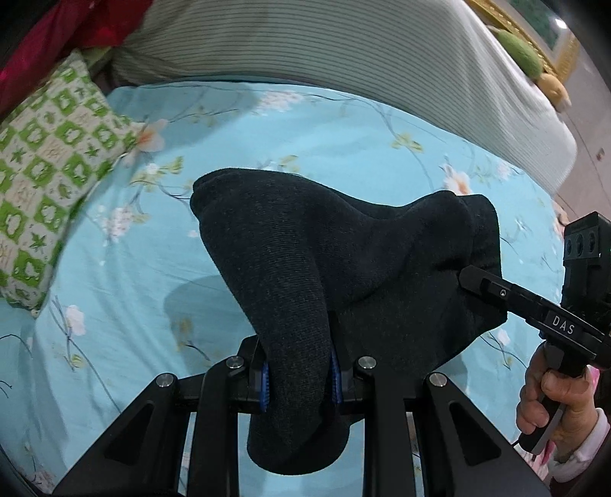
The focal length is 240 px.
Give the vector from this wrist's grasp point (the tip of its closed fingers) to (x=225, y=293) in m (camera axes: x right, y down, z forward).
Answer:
(-0.078, 0.003, 0.099)

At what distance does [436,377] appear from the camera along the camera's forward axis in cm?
6.2

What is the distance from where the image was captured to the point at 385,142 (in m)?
0.33

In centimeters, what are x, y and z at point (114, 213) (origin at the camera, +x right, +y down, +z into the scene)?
(-24.7, -5.7, 23.3)

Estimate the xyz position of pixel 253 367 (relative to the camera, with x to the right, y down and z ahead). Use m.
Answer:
(-0.017, 0.039, 0.076)

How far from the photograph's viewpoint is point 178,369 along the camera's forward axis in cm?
18.7

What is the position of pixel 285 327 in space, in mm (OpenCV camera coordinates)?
(-6, 26, 82)

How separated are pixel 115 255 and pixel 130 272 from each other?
3.3 centimetres

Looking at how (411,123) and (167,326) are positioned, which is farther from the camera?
(411,123)

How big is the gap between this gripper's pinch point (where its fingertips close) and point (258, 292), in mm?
50

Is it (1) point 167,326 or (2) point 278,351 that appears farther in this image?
(1) point 167,326

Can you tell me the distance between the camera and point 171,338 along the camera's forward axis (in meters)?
0.20

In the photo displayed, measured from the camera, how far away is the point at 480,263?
0.490 ft

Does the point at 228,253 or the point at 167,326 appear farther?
the point at 167,326

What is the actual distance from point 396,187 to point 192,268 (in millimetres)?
286

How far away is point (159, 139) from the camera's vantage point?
0.30 meters

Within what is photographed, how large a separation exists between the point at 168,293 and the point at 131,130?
1.032 feet

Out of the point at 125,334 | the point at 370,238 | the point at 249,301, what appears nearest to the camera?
the point at 249,301

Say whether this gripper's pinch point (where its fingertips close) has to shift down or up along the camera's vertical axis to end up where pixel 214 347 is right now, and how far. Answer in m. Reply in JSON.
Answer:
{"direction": "down", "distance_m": 0.053}

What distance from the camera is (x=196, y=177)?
28.4 cm

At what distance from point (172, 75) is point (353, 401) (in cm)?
59.2

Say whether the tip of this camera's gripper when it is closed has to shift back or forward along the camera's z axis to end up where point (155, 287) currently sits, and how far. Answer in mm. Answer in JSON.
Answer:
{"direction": "forward", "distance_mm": 86}

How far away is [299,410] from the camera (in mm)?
78

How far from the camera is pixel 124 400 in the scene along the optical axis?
15.2 cm

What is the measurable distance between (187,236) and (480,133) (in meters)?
0.65

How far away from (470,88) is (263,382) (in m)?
0.49

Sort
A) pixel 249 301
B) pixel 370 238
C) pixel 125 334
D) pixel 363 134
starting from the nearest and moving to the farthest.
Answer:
pixel 249 301, pixel 370 238, pixel 125 334, pixel 363 134
